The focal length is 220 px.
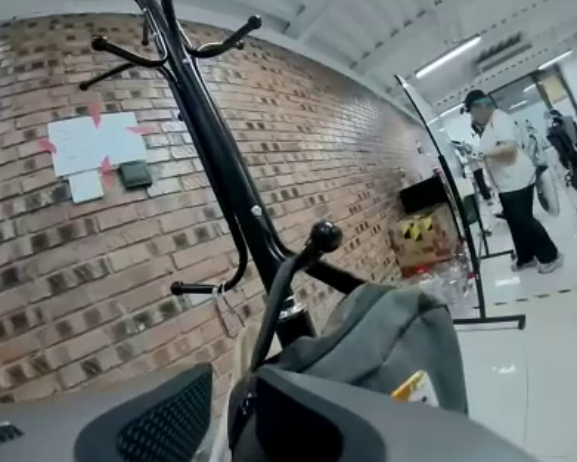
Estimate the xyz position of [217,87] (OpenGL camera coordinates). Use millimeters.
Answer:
(-299, 680, -932)

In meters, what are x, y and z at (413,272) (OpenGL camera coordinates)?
(0.949, -0.286, -1.614)

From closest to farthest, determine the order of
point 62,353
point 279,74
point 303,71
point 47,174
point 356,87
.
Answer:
point 62,353 < point 47,174 < point 279,74 < point 303,71 < point 356,87

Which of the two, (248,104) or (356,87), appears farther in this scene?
(356,87)

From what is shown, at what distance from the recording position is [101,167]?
1.652 ft

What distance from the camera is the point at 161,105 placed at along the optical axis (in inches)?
27.72

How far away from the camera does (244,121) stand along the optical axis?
971 mm

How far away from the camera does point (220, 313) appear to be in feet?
2.085

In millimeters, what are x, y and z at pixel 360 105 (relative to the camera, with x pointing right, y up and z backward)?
(794, 1318, -2266)

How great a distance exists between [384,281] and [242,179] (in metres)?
1.426

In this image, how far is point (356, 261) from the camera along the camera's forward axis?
125.3 centimetres

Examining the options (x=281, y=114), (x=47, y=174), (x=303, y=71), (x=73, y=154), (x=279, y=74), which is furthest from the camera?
(x=303, y=71)

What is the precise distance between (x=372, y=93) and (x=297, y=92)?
2.070m

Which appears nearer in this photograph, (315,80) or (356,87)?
(315,80)

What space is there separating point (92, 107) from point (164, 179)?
1.218ft

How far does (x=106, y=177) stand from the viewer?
0.509m

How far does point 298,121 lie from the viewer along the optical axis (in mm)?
1284

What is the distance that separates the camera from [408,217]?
183.7 centimetres

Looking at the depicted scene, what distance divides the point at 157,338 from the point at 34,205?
500 mm

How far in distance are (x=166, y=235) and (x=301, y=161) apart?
0.808 meters

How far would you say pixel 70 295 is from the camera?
36.4 cm

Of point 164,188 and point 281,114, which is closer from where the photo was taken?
point 164,188

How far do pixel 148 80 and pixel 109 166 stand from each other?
441mm
